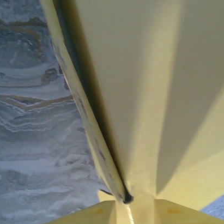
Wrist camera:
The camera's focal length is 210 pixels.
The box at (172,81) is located 6 cm from the end effector's fingertips.
